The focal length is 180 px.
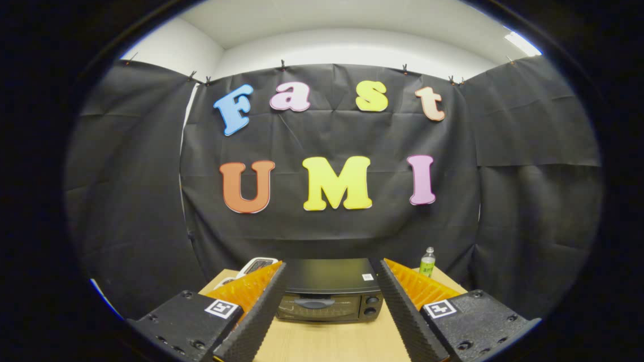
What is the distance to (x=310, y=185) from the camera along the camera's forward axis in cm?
93.1

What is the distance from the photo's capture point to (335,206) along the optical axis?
3.008 feet

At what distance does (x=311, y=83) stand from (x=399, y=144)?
2.200 ft

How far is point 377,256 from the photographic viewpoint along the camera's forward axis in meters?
0.879

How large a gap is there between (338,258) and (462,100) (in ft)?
4.782

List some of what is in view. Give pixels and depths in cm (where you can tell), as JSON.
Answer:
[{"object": "black oven", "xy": [329, 291], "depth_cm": 41.6}, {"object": "light wooden table", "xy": [330, 348]}, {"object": "small bottle", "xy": [427, 262], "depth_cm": 57.3}]

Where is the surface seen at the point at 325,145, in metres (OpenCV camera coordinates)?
(0.017, -0.214, 0.940)

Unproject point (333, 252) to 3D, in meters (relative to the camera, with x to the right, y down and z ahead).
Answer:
(0.053, 0.426, 0.886)

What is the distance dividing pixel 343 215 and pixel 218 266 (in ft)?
2.864

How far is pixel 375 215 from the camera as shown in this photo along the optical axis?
901 millimetres

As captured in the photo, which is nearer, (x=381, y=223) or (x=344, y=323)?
(x=344, y=323)

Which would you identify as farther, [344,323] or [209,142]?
[209,142]

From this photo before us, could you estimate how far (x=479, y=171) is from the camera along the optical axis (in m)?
0.829

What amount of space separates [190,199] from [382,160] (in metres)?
1.163

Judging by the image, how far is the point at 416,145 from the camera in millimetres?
915

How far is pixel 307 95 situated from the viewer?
95.6 centimetres

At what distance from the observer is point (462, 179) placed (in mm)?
861
